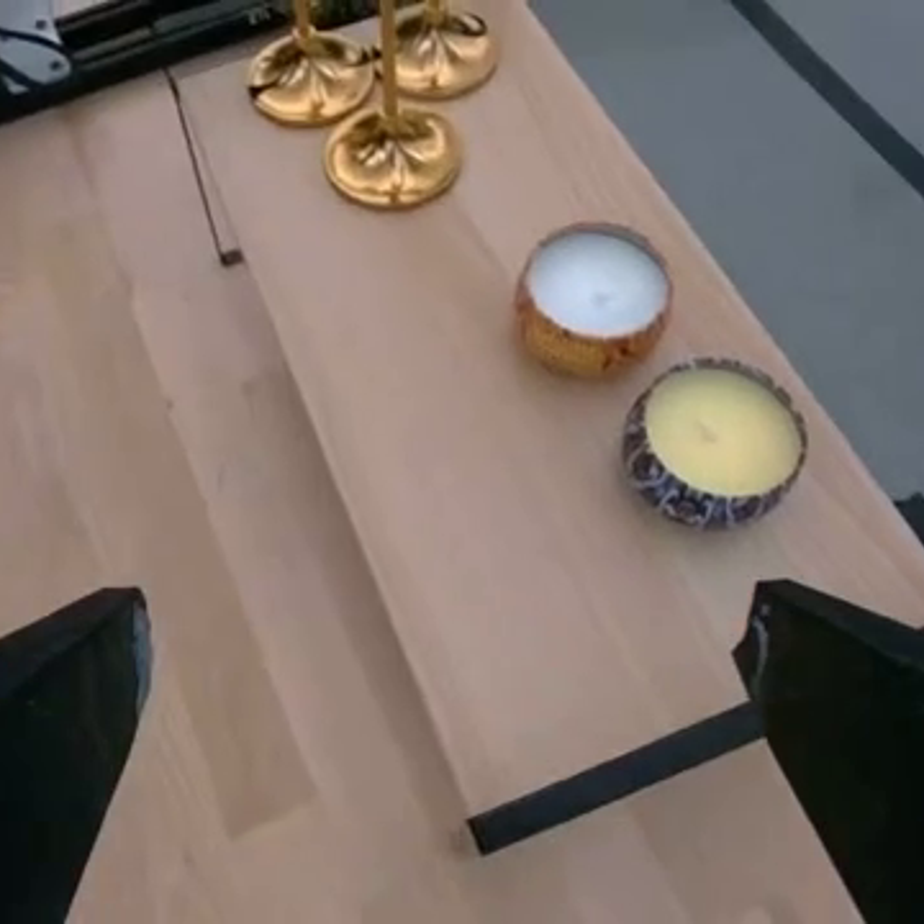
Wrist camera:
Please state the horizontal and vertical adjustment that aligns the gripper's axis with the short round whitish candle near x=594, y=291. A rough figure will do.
Right: 8 cm, up: 1 cm.
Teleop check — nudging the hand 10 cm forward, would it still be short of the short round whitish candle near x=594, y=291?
Yes.
